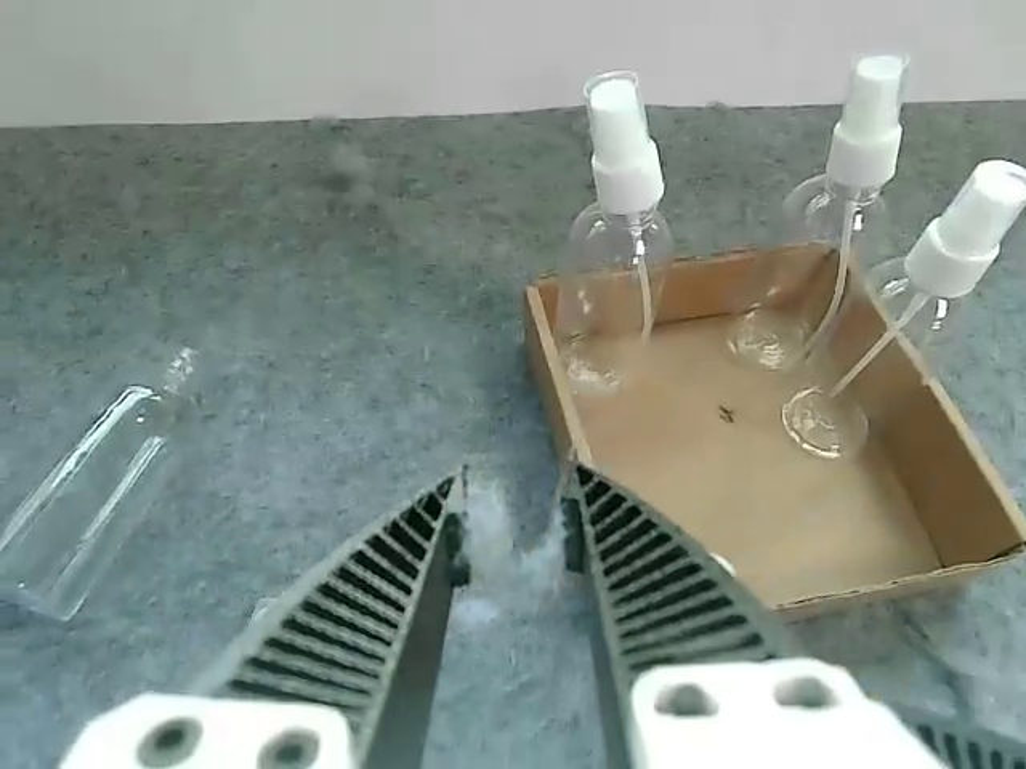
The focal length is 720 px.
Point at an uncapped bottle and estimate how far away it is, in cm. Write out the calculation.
Location: (90, 499)
Opposite edges: (16, 602), (194, 353)
Apparent size = √((194 − 16)² + (602 − 353)²) = 306 px
True size ≈ 11.6 cm
Depth = focal length × true size / apparent size = 720 × 11.6 / 306 = 27.3 cm
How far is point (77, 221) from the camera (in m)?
0.360
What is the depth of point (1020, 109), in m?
0.438
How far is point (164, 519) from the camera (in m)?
0.280
